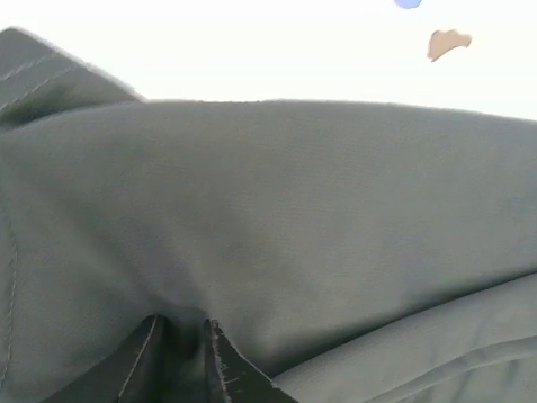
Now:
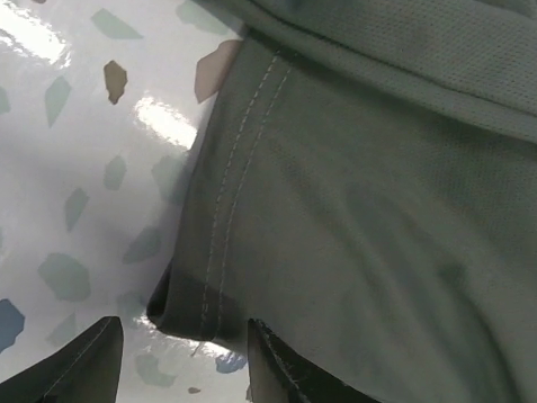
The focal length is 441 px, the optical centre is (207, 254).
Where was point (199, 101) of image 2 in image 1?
out of view
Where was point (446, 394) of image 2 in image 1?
out of view
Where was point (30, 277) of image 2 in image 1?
out of view
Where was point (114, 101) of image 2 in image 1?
out of view
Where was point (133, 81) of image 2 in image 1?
out of view
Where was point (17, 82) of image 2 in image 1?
out of view
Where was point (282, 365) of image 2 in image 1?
on the gripper
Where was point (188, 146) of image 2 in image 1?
out of view
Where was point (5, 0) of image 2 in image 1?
out of view
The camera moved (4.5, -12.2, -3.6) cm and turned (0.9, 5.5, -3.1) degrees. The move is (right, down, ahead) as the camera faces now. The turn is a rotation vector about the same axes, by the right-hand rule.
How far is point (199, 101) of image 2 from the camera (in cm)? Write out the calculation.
In image 1: out of view, so can't triangulate
Depth by eye ≈ 14.7 cm
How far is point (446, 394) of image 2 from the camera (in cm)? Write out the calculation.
In image 1: out of view, so can't triangulate
Depth by eye ≈ 20.2 cm
